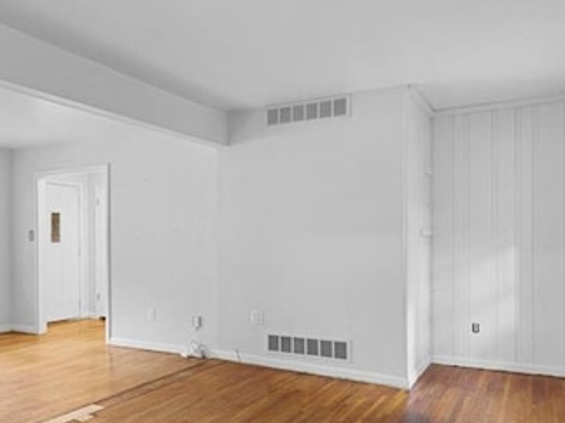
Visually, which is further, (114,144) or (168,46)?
(114,144)

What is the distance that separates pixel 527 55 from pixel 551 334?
8.64ft

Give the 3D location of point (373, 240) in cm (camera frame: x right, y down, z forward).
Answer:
(77, 27, 492)

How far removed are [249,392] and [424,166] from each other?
276 cm

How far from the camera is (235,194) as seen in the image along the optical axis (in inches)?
219

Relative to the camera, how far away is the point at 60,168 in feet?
22.0

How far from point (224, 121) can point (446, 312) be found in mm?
2968

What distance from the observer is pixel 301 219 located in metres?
5.23

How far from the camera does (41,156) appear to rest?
6.90 meters

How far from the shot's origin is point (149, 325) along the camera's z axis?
6023 mm

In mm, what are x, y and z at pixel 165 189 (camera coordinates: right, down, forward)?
(-1357, -244, 6012)

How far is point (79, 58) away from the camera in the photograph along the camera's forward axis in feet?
11.9

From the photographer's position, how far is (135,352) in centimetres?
586

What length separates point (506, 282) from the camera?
5475mm

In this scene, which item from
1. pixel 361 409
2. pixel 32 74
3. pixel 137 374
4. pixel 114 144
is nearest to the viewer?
pixel 32 74

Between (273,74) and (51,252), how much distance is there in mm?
5091

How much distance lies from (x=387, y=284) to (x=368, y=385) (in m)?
0.90

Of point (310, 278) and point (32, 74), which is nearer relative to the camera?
point (32, 74)

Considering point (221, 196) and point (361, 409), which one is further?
point (221, 196)

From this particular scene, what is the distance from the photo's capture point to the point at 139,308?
240 inches

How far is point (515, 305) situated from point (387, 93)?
7.77ft

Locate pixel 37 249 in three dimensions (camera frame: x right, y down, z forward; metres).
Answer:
(-3.35, 0.51, 6.88)

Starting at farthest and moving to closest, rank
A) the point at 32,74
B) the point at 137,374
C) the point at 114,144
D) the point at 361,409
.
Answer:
the point at 114,144
the point at 137,374
the point at 361,409
the point at 32,74
